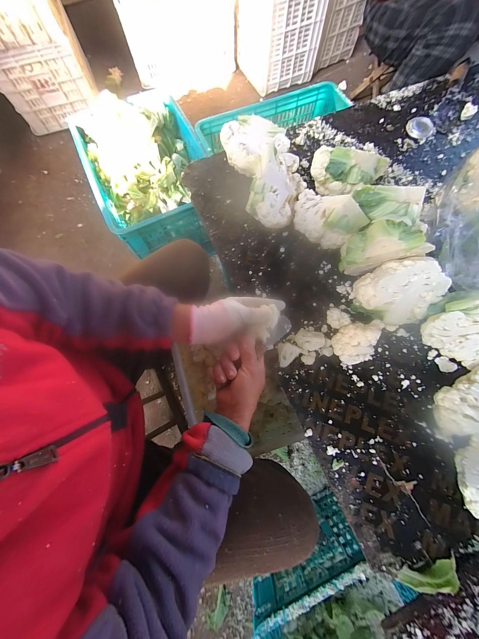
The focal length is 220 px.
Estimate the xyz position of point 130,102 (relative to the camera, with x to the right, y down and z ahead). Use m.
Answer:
(-0.378, -0.753, 0.770)

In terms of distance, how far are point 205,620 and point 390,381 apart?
0.837m

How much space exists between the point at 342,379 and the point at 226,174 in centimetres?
54.5

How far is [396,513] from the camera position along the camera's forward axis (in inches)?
14.46

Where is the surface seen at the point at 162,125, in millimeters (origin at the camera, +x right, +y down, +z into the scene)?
(-267, -669, 767)

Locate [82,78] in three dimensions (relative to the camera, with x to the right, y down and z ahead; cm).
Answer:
(-68.6, -105.0, 96.9)

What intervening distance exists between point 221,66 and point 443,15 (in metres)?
1.099

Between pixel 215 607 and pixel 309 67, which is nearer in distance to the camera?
pixel 215 607

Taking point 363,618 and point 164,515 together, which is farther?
point 363,618

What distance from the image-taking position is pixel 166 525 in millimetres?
240

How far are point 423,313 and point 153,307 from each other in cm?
47.6

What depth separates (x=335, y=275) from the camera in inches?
18.52

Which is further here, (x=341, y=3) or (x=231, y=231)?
(x=341, y=3)

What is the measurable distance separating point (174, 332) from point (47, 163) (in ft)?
4.221

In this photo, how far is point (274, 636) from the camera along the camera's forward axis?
51.0cm

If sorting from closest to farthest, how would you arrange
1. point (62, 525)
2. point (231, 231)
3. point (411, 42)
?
point (62, 525), point (231, 231), point (411, 42)

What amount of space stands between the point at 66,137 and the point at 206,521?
1598 mm

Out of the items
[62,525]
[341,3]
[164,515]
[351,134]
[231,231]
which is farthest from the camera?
[341,3]

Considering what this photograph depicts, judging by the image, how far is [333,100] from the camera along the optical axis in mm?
782

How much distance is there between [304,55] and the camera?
1081 millimetres

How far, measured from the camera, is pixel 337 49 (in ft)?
3.922

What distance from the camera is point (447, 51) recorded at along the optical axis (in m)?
0.651

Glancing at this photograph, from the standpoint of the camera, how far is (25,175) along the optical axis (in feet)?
3.327
